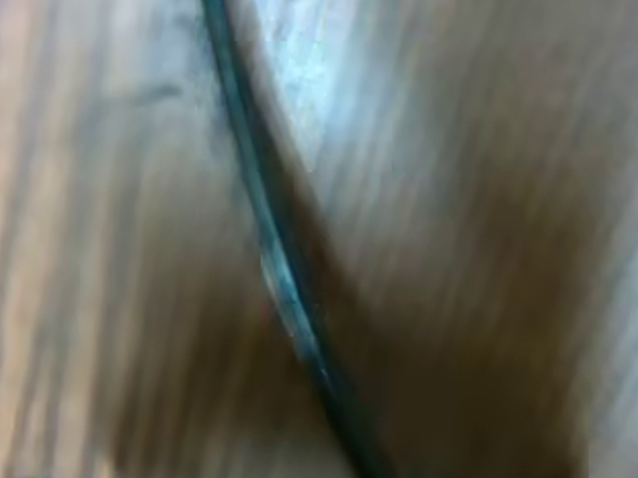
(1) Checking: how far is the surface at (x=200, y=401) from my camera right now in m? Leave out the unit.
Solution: 0.103
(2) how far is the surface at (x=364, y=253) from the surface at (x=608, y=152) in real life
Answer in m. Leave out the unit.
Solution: 0.032
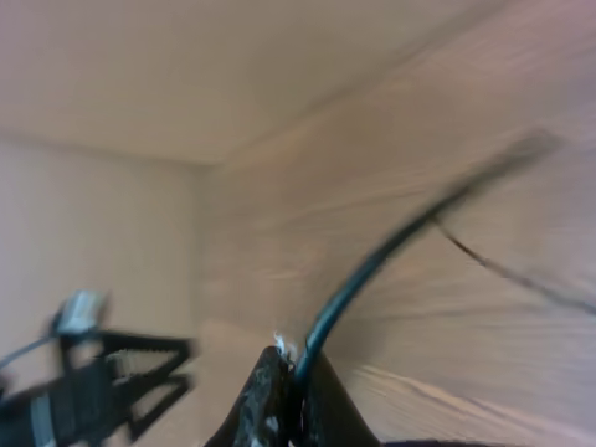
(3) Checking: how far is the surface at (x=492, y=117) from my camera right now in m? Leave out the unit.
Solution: 0.377
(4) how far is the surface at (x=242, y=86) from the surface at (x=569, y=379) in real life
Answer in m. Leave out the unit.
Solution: 0.508
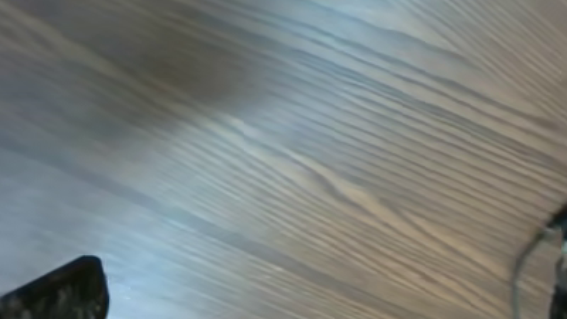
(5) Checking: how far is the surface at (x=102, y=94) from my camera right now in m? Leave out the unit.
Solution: 0.290
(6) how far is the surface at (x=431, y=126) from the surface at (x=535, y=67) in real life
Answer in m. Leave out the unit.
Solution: 0.091
